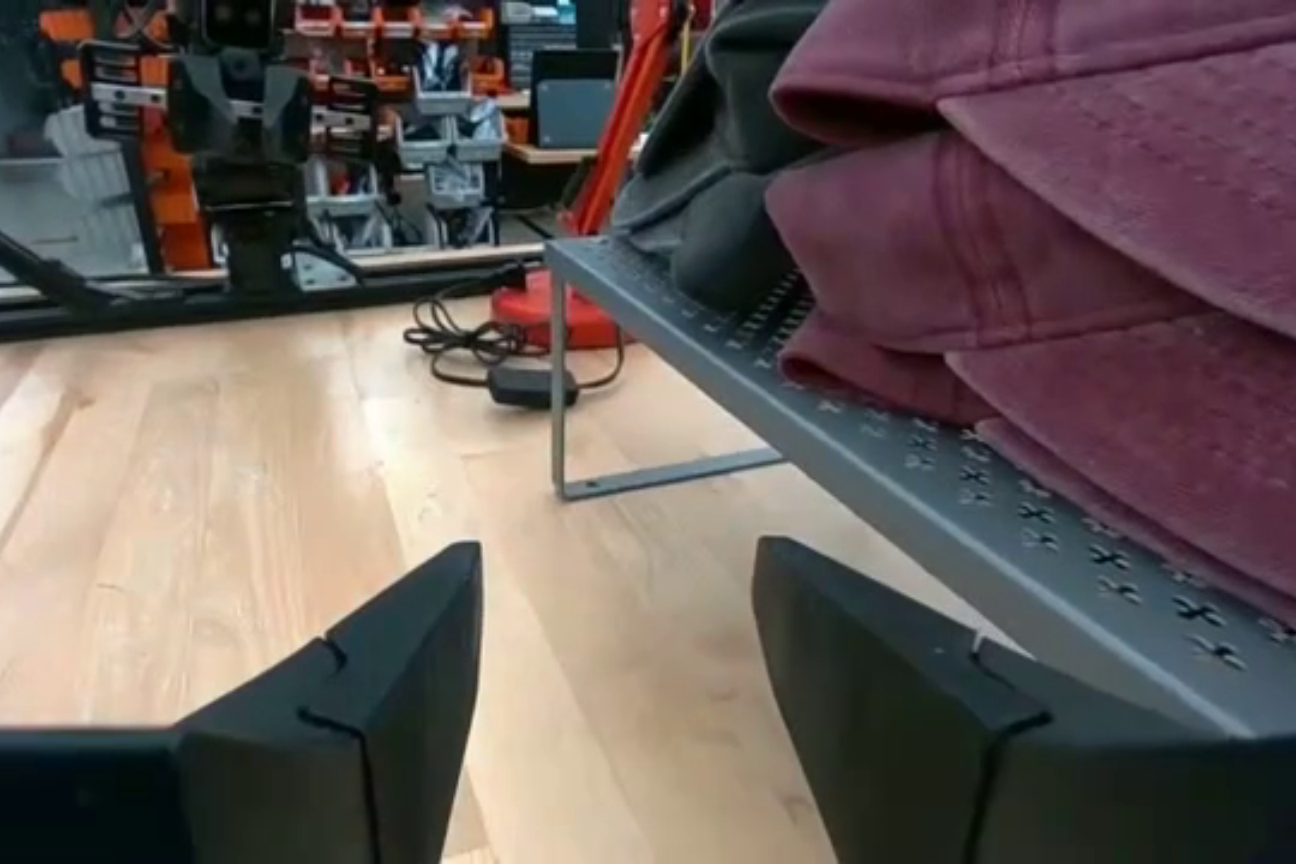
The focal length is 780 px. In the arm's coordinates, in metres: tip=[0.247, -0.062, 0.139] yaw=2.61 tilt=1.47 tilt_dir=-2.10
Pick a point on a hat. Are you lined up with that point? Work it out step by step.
Hat: at (1153, 387)
Spot straight below the gripper: below the picture
Offset right in the picture ~ 0.098 m
Offset up in the picture ~ 0.035 m
Picture right, in the arm's axes = (cos(yaw), sin(yaw)) = (cos(2.61), sin(2.61)) = (-0.862, 0.507)
Picture up, in the arm's axes = (-sin(yaw), cos(yaw)) = (-0.507, -0.862)
Move = offset right * picture right + offset up * picture up = 0.098 * (-0.862, 0.507) + 0.035 * (-0.507, -0.862) = (-0.102, 0.020) m
Goal = tip + move = (0.247, -0.062) + (-0.102, 0.020) = (0.145, -0.042) m
Length of the move = sqrt((-0.102)**2 + 0.020**2) = 0.104 m
Lined up (within 0.02 m)? 0.104 >= 0.02, so no
